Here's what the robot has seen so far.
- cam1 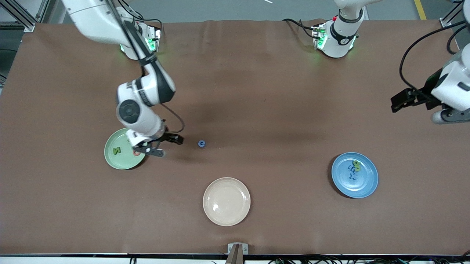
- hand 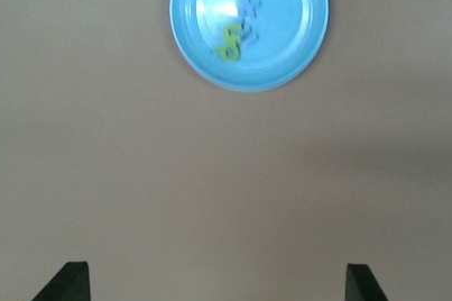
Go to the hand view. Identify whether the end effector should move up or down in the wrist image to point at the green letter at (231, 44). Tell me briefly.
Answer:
In the picture, up.
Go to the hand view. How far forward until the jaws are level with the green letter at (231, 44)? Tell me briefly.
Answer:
Estimated 419 millimetres.
